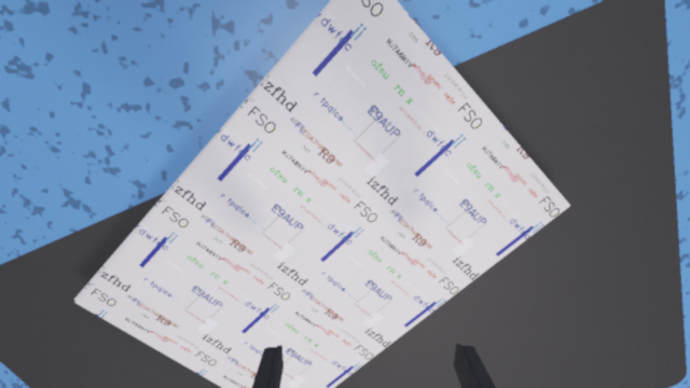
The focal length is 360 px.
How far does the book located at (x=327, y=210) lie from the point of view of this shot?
15.3 cm
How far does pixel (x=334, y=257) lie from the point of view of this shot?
16.2 cm
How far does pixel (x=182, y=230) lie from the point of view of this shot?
15.4 cm
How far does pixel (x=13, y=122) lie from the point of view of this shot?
14.7 cm
